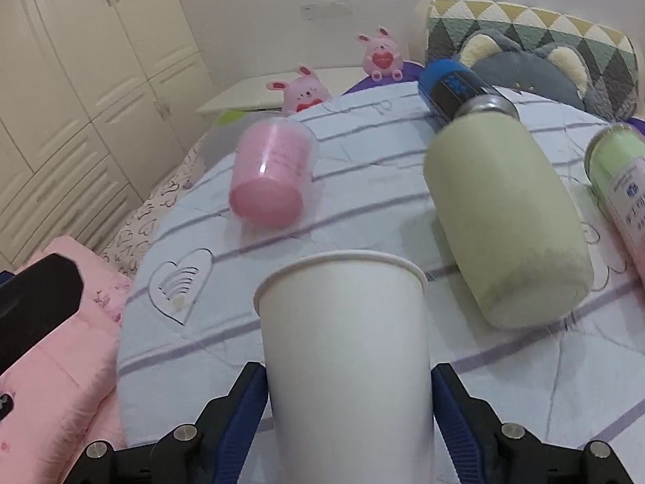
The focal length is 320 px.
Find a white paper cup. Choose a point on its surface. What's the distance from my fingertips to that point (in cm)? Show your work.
Where the fingertips would meet: at (350, 377), depth ≈ 12.9 cm
White paper cup: at (347, 390), depth ≈ 9.2 cm
Forward = object depth - fingertip depth = 9.2 - 12.9 = -3.7 cm
Right of the fingertips ≈ -0.1 cm
Down from the fingertips ≈ -0.6 cm
Total distance = √(forward² + right² + down²) = √((-3.7)² + (-0.1)² + (-0.6)²) = 3.7 cm
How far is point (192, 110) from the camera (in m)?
1.562
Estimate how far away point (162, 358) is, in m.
0.183
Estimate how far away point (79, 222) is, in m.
1.230
